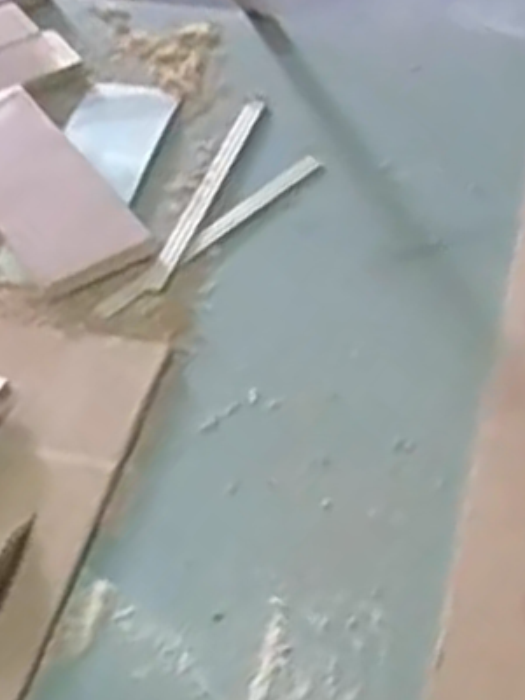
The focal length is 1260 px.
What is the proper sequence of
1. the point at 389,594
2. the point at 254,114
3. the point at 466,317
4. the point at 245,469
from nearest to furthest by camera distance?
the point at 389,594 → the point at 245,469 → the point at 466,317 → the point at 254,114

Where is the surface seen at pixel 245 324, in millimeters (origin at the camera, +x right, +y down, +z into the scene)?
(-12, -18, 934)

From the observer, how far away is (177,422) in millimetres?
872

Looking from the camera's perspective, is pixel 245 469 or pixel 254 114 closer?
pixel 245 469

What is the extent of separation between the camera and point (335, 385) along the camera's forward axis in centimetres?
89.0

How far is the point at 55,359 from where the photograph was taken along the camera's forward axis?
91.9 cm

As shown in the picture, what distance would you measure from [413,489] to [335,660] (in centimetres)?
13.5

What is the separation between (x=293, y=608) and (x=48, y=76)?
2.045 ft

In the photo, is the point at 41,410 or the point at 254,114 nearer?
the point at 41,410

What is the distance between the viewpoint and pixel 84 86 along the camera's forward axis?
1.172 metres

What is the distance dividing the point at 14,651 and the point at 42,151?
478 mm

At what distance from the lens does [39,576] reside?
2.558 feet

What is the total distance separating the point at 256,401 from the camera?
88.5 cm

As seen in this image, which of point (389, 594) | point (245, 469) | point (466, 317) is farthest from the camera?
point (466, 317)

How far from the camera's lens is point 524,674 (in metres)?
0.719

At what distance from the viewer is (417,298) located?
952 mm

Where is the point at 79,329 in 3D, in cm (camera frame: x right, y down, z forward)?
(-13.6, -1.4, 94.3)

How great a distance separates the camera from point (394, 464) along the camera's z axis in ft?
2.745

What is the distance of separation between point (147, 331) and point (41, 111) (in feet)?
0.933

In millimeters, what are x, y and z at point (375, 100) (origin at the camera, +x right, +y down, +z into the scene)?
(102, -224, 1150)

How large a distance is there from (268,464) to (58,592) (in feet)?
0.542

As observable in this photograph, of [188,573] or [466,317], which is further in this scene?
[466,317]

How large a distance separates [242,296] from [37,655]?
1.076 feet
